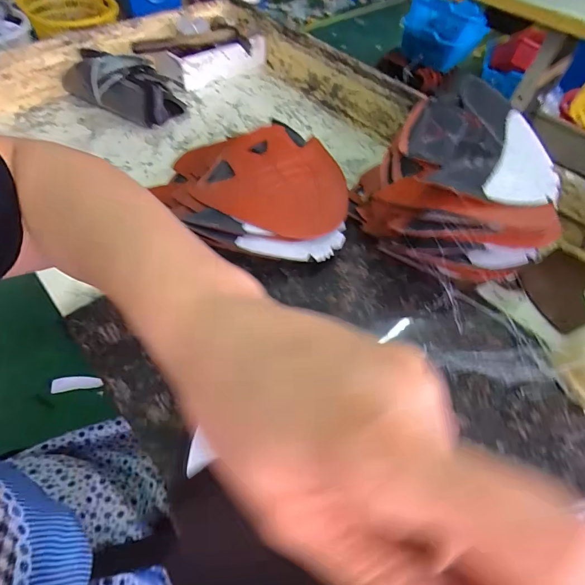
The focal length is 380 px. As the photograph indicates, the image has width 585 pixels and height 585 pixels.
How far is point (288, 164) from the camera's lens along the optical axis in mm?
458

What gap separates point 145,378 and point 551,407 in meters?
0.37

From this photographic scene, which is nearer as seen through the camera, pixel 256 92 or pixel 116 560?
pixel 116 560

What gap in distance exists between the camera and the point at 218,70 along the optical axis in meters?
0.68

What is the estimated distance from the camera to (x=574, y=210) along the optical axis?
463 mm

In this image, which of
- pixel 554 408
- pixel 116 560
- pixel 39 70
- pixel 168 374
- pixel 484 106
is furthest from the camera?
pixel 39 70

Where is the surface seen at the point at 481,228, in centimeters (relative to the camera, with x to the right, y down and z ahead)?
(18.3, -6.3, 36.9)

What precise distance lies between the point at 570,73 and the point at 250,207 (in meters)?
1.81

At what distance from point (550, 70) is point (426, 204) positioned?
1.44 m

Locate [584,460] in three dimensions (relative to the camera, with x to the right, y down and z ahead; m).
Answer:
(0.248, 0.143, 0.323)

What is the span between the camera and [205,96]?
673mm

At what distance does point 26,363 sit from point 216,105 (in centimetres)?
102.8

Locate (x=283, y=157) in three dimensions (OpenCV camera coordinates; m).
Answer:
(-0.011, -0.164, 0.465)

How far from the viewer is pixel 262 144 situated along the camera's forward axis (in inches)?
19.01

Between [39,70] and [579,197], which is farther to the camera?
[39,70]

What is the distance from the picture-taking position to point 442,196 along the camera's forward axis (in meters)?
0.38

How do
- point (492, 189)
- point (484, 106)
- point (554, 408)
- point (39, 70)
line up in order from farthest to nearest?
point (39, 70), point (484, 106), point (492, 189), point (554, 408)

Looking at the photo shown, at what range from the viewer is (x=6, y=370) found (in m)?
1.17

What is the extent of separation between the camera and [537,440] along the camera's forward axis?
0.33m

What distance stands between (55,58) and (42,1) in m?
2.01

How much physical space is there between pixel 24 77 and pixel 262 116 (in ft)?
1.19

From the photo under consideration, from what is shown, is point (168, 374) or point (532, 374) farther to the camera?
point (532, 374)

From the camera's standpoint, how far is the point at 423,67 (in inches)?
88.67
